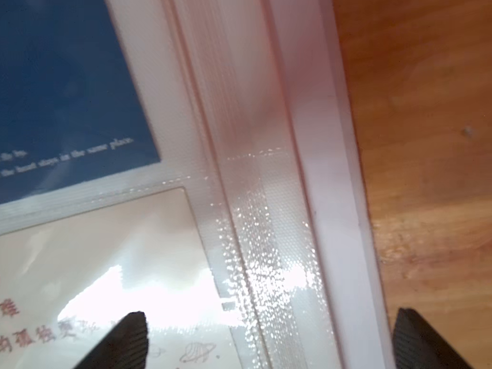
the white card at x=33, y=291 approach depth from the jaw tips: 3.1 cm
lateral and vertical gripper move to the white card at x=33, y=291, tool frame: left 10.1 cm / down 2.1 cm
